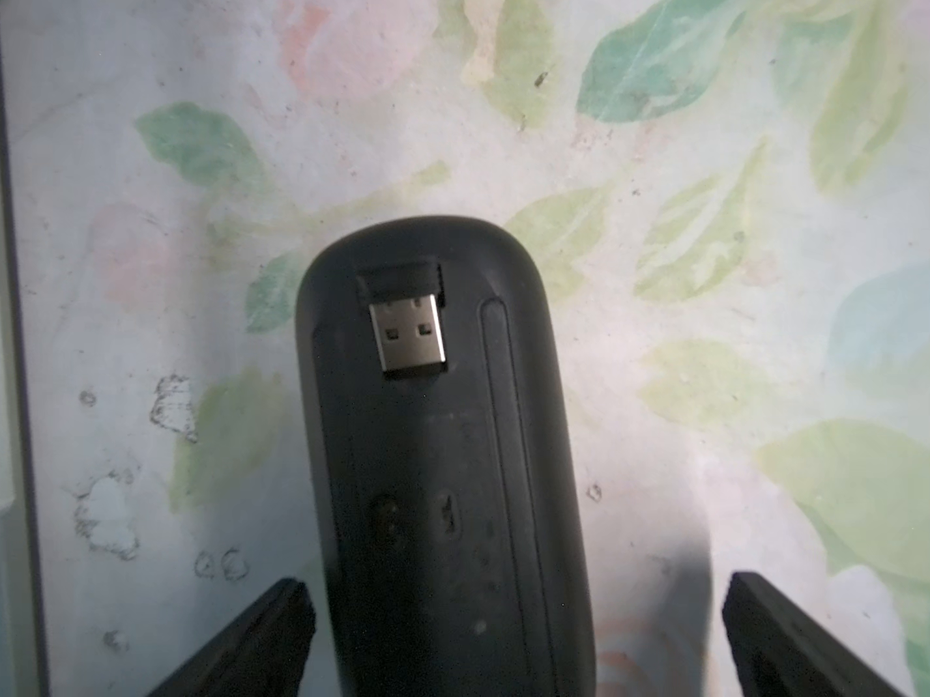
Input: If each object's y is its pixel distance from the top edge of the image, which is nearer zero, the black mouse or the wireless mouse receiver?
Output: the wireless mouse receiver
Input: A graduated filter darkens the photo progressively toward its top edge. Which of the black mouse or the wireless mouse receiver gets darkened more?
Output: the wireless mouse receiver
